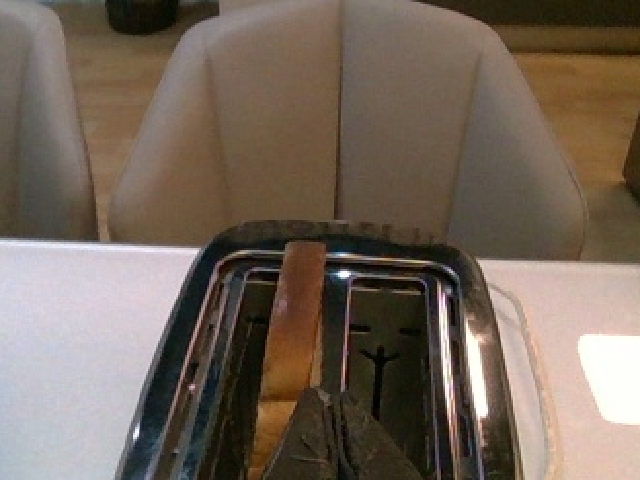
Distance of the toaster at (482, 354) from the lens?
35.1 cm
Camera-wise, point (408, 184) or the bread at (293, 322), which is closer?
the bread at (293, 322)
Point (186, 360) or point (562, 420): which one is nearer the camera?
point (186, 360)
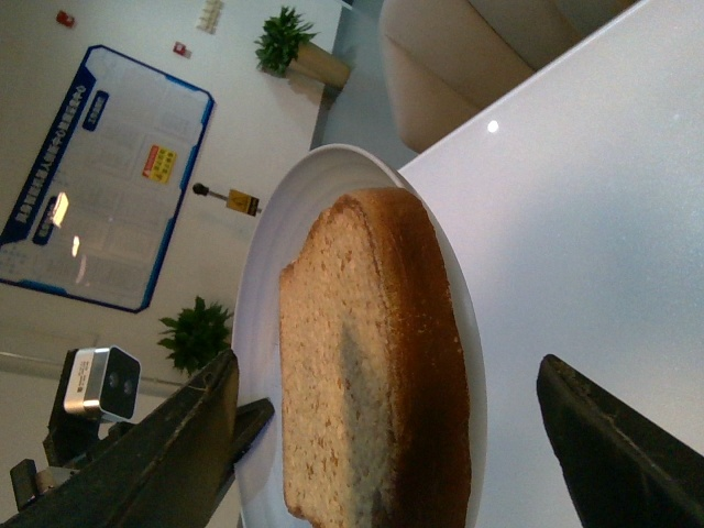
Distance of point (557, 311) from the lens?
47.8 cm
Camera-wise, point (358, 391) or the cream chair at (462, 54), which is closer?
point (358, 391)
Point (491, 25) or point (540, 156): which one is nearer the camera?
point (540, 156)
